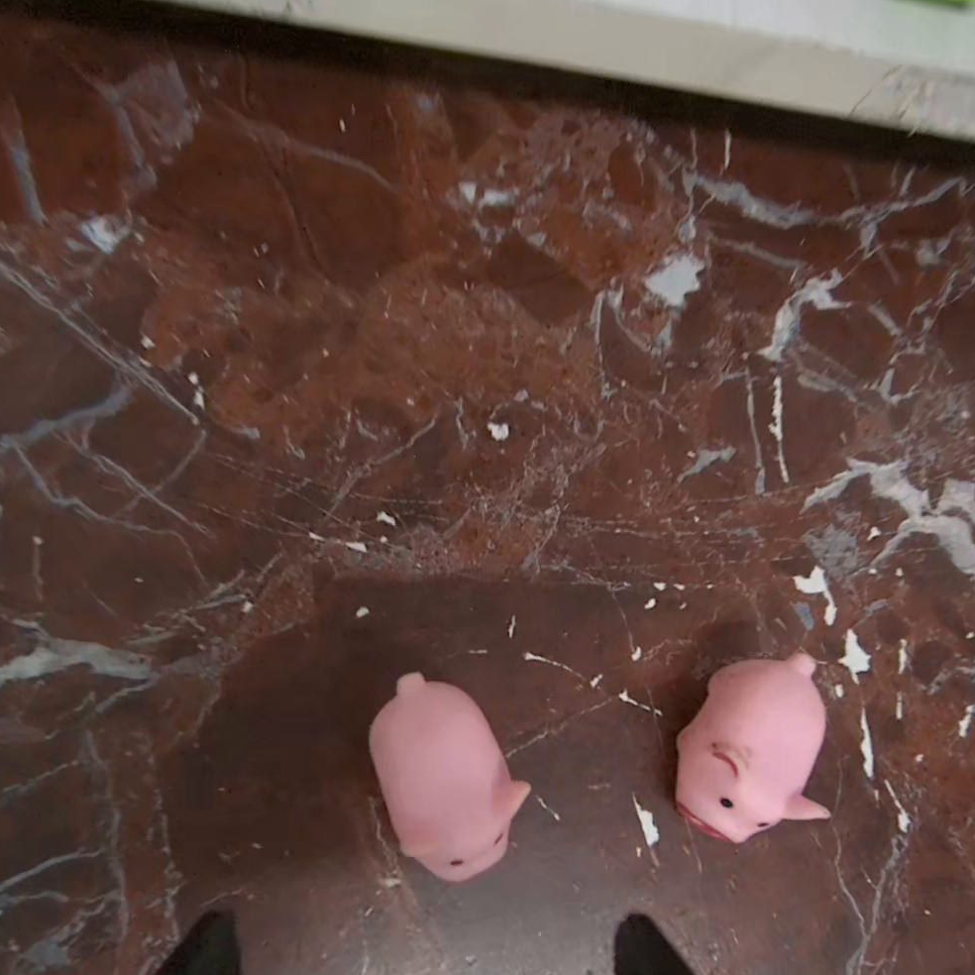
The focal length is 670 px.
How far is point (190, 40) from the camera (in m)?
0.202
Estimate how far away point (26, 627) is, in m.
0.171
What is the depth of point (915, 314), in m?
0.228
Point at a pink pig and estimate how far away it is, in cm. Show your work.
Position in the image: (454, 796)
Opposite edges: (386, 810), (495, 740)
Span in pixels = sqrt((495 - 386)^2 + (810 - 740)^2) = 130 px
True span: about 3.0 cm
Depth = focal length * true span / span in pixels = 670 * 3.0 / 130 = 15.5 cm
